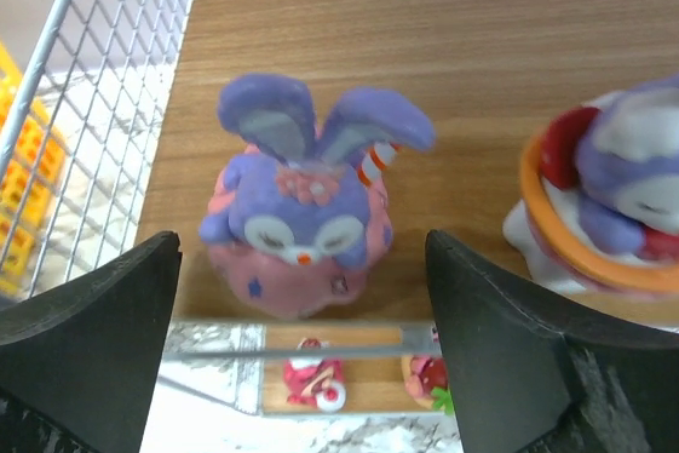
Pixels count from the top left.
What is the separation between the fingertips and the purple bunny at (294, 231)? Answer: Close to 0.040 meters.
